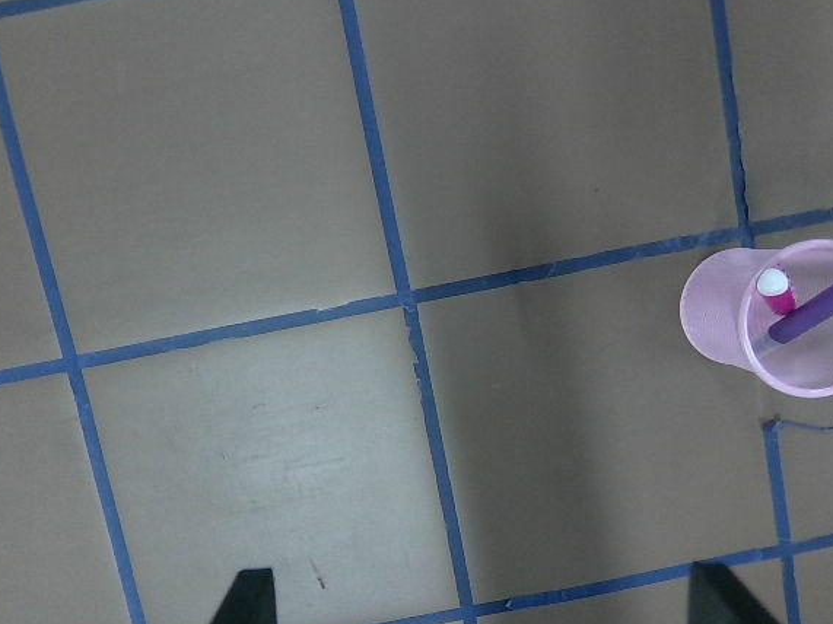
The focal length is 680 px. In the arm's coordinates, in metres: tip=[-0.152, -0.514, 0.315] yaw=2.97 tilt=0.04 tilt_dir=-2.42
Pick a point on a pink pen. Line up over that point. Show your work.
Pink pen: at (773, 286)
Where the gripper would land: (434, 380)
Gap right in the picture ~ 0.180 m
Gap up in the picture ~ 0.065 m
Picture right, in the arm's axes = (cos(yaw), sin(yaw)) = (cos(2.97), sin(2.97)) = (-0.985, 0.171)
Picture up, in the arm's axes = (-sin(yaw), cos(yaw)) = (-0.171, -0.985)
Move = gap right * picture right + gap up * picture up = 0.180 * (-0.985, 0.171) + 0.065 * (-0.171, -0.985) = (-0.188, -0.033) m
Target = tip + move = (-0.152, -0.514) + (-0.188, -0.033) = (-0.340, -0.547) m
Length of the move = sqrt((-0.188)**2 + (-0.033)**2) = 0.191 m
Lined up to begin with (within 0.02 m)? 0.191 >= 0.02, so no
